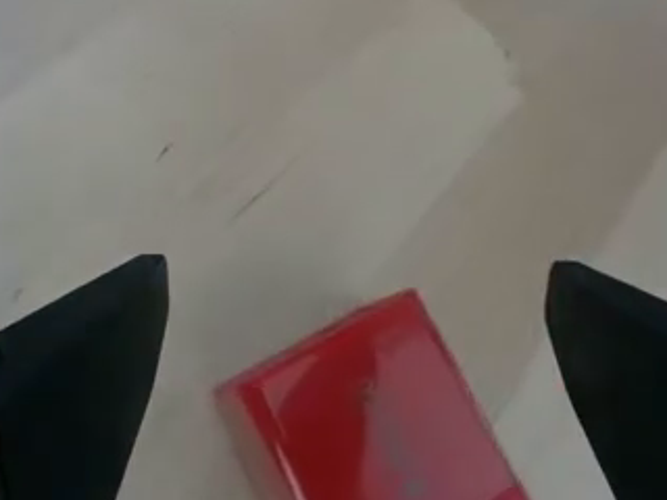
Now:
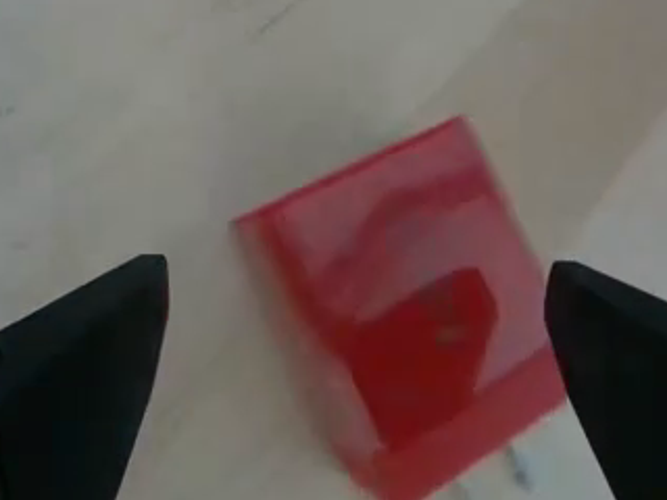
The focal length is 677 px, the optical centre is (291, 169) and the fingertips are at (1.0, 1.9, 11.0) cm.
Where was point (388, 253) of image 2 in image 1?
[356, 415]
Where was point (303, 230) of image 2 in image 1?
[277, 393]
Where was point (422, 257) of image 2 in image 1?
[385, 418]
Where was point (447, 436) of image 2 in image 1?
out of view
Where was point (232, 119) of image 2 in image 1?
[212, 292]
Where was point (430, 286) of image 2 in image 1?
[394, 442]
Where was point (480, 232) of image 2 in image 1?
[435, 393]
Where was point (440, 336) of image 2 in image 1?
[408, 486]
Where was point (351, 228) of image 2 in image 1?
[321, 389]
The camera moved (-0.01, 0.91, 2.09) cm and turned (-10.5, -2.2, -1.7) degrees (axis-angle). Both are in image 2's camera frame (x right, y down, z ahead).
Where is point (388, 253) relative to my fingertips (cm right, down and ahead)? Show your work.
In image 1: (356, 415)
Lens distortion: small
With the camera's turn undone = (356, 415) rotated by (10.5, 2.2, 1.7) degrees = (373, 285)
Shift in y = 285 − 253 = 32 px
Pixels from centre = 285 − 169 = 116 px
Depth = (focal length × move down − pixels from centre × move ahead) ÷ shift = (677 × 0.91 − 116 × 2.09) ÷ 32 = (616.07 − 242.44) ÷ 32 = 373.63 ÷ 32 = 11.7 cm
Right of the camera = (x − centre x) × depth ÷ focal length = (388 − 291) × 11.7 ÷ 677 = 1.7 cm
Down from the camera = (y − centre y) × depth ÷ focal length = (253 − 169) × 11.7 ÷ 677 = 1.5 cm
Offset = (right, down, depth) − fingertips = (1.7, 1.5, 11.7) − (1.0, 1.9, 11.0) = (0.7, -0.4, 0.7) cm
Between the fingers? maybe
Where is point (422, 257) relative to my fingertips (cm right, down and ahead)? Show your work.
In image 1: (385, 418)
Lens distortion: small
With the camera's turn undone = (385, 418) rotated by (10.5, 2.2, 1.7) degrees = (401, 289)
Shift in y = 289 − 257 = 32 px
Pixels from centre = 289 − 169 = 120 px
Depth = (focal length × move down − pixels from centre × move ahead) ÷ shift = (677 × 0.91 − 120 × 2.09) ÷ 32 = (616.07 − 250.8) ÷ 32 = 365.27 ÷ 32 = 11.4 cm
Right of the camera = (x − centre x) × depth ÷ focal length = (422 − 291) × 11.4 ÷ 677 = 2.2 cm
Down from the camera = (y − centre y) × depth ÷ focal length = (257 − 169) × 11.4 ÷ 677 = 1.5 cm
Offset = (right, down, depth) − fingertips = (2.2, 1.5, 11.4) − (1.0, 1.9, 11.0) = (1.2, -0.4, 0.4) cm
Between the fingers? maybe
